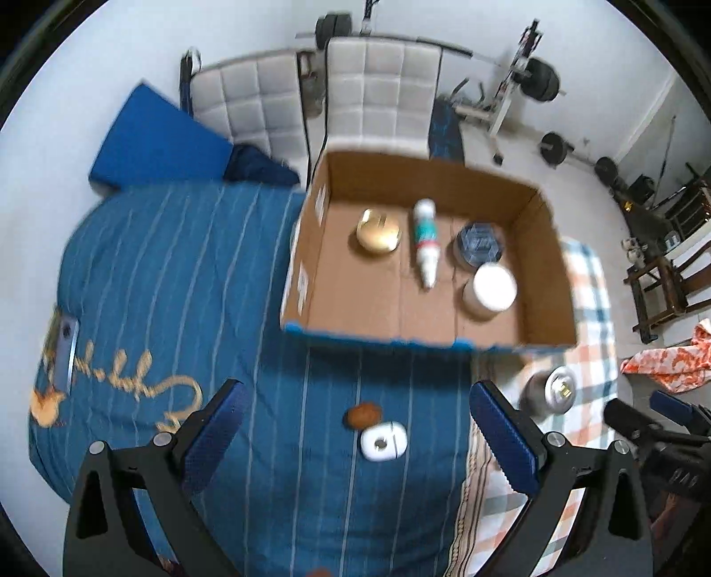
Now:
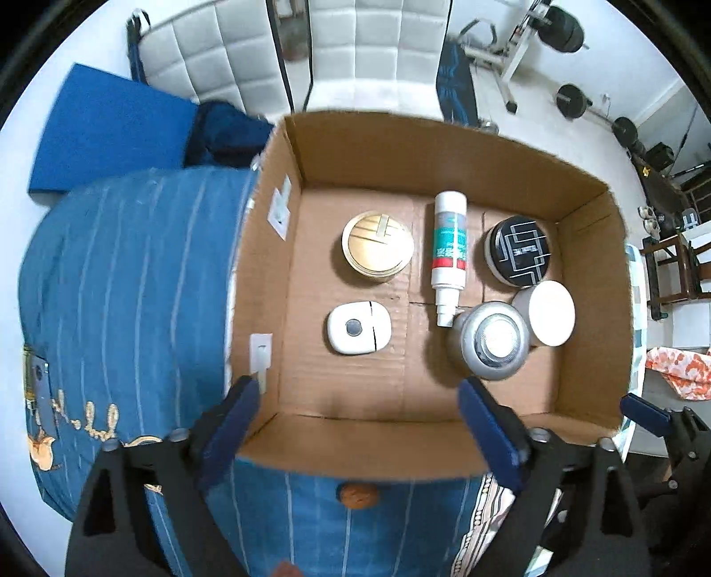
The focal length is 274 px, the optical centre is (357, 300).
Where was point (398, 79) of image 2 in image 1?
[397, 135]
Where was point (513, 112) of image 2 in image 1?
[499, 164]
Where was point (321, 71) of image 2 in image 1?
[335, 128]
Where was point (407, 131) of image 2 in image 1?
[403, 167]
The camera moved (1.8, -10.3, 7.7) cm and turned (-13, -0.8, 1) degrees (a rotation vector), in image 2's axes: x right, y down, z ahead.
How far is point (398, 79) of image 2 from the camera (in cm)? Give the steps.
In image 1: (397, 135)
Lens distortion: too large to triangulate
Depth: about 68.3 cm
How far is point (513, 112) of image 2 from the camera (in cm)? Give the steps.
In image 1: (499, 164)
Lens distortion: too large to triangulate
Depth: about 119.4 cm
